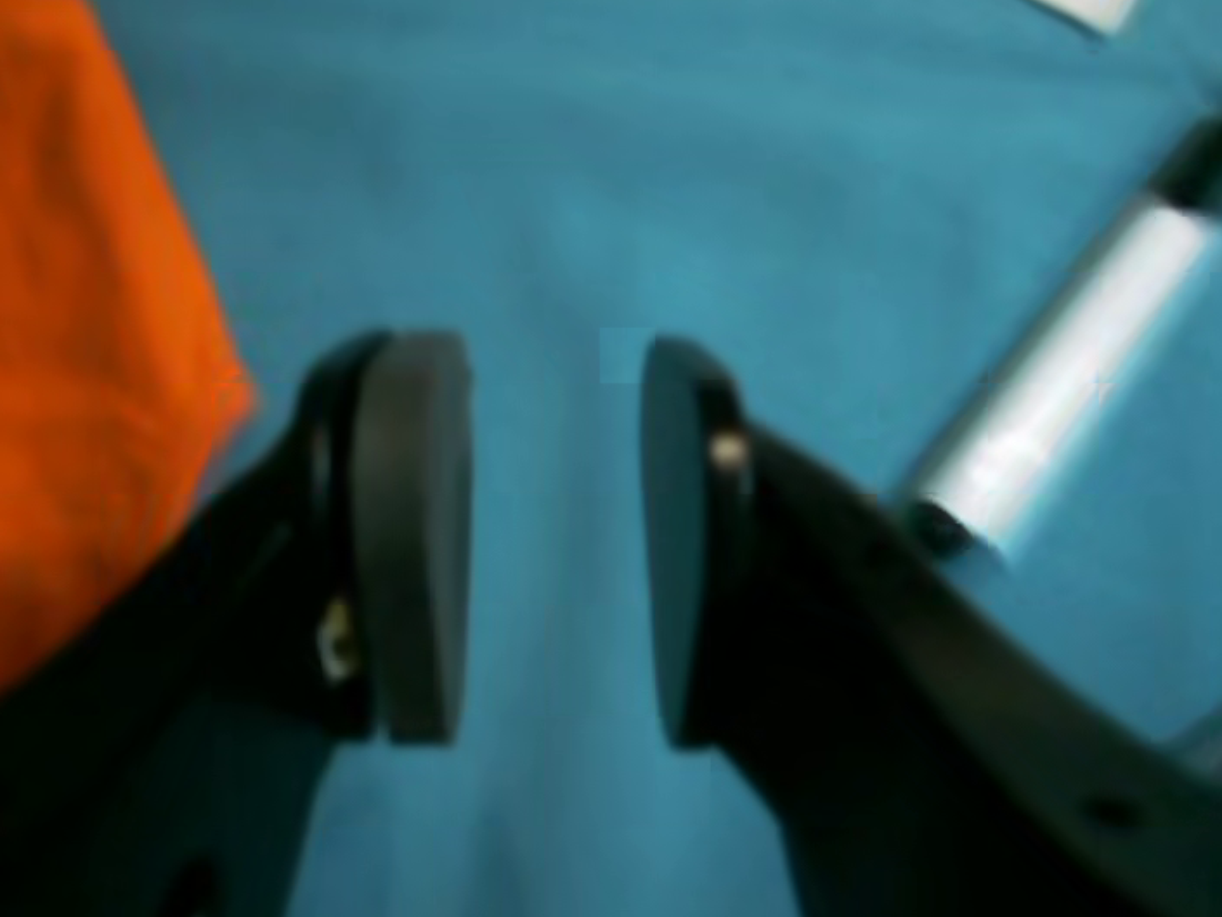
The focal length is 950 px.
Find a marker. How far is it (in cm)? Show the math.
Position in the image: (1002, 455)
Edges: (1055, 296), (1142, 356)
Size in pixels = sqrt((1142 - 1055)^2 + (356 - 296)^2) = 106 px
True size: about 2.5 cm
Distance from the camera = focal length * true size / size in pixels = 950 * 2.5 / 106 = 22.4 cm
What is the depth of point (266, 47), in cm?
23.1
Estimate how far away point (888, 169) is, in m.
0.241
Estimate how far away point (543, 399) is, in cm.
22.4
